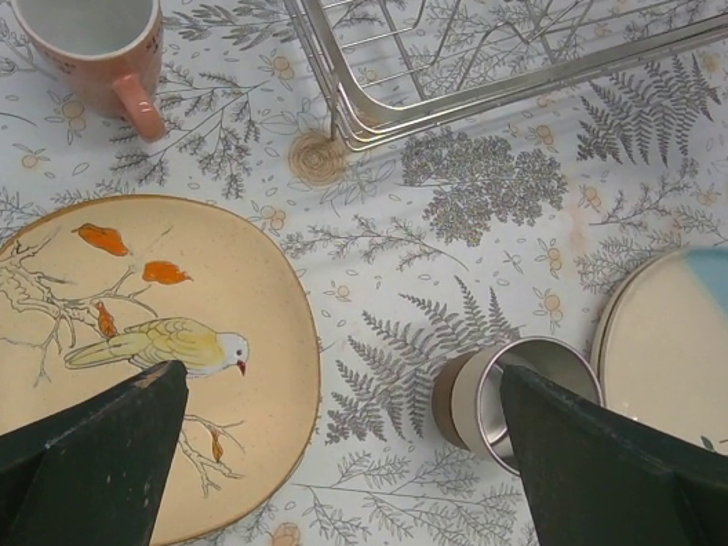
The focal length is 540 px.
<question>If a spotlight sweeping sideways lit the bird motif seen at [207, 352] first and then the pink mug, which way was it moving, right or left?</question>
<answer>left</answer>
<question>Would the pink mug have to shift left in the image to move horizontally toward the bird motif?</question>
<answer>no</answer>
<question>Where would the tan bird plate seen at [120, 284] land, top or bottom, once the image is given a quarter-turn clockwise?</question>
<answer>top</answer>
